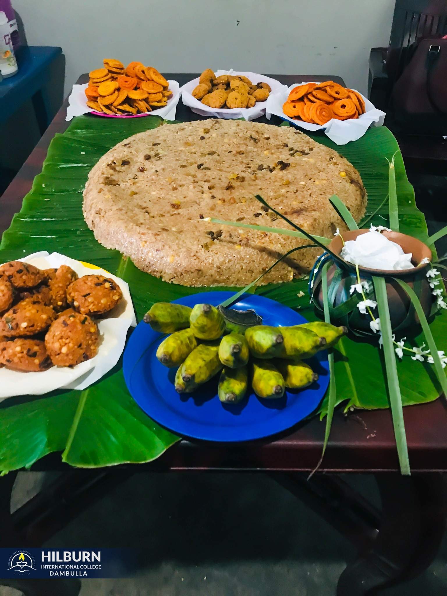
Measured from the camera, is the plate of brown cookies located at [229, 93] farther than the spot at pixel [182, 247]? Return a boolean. True
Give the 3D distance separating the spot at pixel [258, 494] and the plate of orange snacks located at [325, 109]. 0.794 m.
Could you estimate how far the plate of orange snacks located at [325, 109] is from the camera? 1.260 m.
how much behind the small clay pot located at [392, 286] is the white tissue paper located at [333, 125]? 0.490 m.
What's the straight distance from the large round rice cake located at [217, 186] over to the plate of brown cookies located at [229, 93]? 0.438 m.
